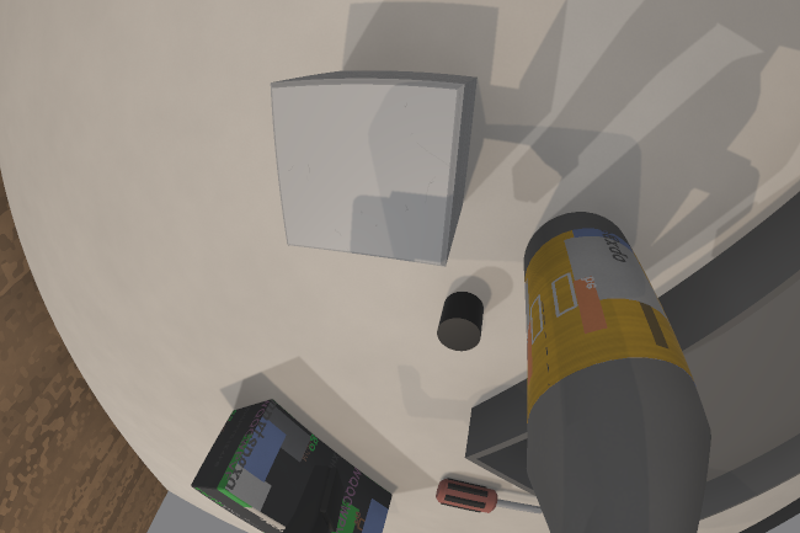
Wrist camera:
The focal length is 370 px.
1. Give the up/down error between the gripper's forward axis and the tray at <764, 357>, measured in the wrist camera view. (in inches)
0.3 in up
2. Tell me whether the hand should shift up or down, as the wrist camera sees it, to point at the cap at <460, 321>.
up
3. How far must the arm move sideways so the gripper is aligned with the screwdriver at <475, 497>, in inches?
0.8 in right
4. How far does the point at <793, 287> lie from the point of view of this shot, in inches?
4.6 in
